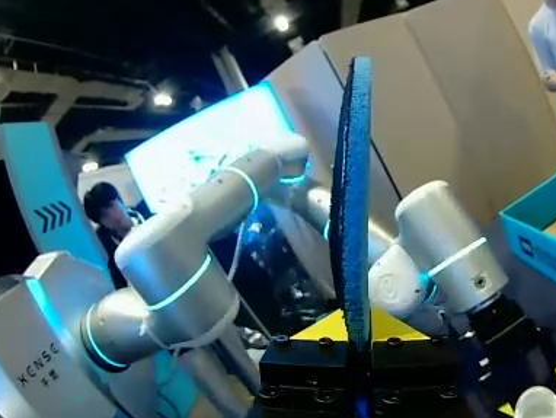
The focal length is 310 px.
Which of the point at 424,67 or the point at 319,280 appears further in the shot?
the point at 319,280

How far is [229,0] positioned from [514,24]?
3751 millimetres

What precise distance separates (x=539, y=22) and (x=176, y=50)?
189.28 inches

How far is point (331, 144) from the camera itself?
6.295ft

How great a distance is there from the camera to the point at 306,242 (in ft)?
7.519

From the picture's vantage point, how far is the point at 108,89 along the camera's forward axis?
433.9 cm

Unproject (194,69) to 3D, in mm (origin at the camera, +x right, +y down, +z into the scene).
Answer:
(-1568, -2323, 4788)

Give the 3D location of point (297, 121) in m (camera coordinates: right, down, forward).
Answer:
(0.119, -0.588, 2.019)

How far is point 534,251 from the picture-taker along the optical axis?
1.748 ft

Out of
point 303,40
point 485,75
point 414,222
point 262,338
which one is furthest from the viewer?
point 303,40

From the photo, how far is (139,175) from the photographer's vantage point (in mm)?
1772

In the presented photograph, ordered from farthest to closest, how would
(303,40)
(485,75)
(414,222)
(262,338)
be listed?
(303,40), (262,338), (485,75), (414,222)

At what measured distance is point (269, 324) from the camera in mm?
2386

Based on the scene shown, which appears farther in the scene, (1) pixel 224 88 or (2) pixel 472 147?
(1) pixel 224 88

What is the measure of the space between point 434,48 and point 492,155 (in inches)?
34.88

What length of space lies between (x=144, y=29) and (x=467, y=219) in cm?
469.0

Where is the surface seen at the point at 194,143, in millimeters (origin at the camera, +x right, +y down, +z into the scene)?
(-536, -392, 1838)

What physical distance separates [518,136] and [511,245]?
64.51 inches

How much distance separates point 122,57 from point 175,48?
0.879 meters

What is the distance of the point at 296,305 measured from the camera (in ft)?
7.908

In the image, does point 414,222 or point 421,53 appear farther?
point 421,53

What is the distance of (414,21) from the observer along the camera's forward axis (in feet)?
5.589

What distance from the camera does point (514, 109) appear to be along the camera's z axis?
1.650 m
